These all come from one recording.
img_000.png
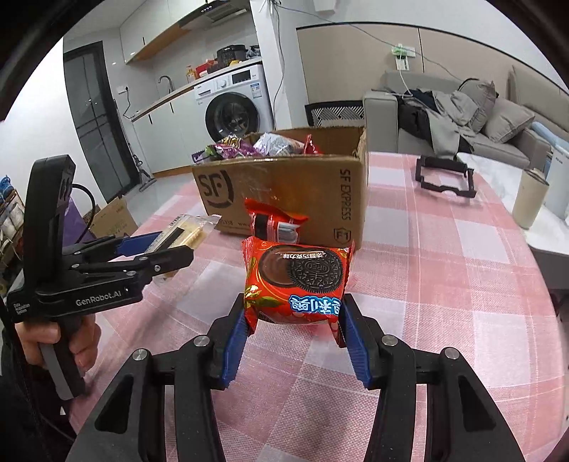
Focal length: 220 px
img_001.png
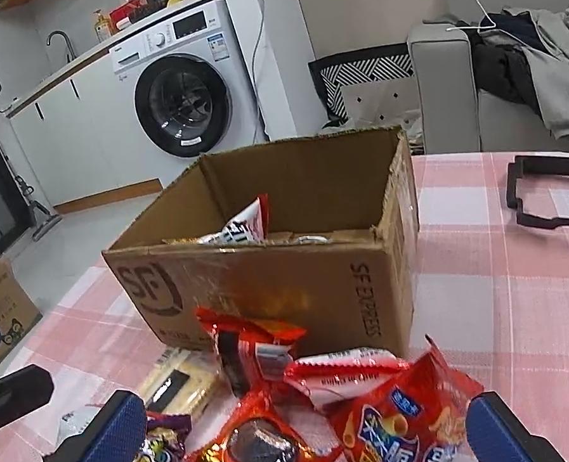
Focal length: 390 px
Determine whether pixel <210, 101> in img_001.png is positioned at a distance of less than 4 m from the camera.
yes
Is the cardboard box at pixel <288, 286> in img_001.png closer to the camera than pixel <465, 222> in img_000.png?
yes
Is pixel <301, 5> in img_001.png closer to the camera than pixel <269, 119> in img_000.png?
no
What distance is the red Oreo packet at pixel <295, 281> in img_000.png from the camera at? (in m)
0.108
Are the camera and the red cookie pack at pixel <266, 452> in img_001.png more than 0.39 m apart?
no
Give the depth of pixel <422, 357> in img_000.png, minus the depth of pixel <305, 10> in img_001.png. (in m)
-1.840
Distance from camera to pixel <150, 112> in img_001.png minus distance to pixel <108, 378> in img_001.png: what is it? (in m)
1.509
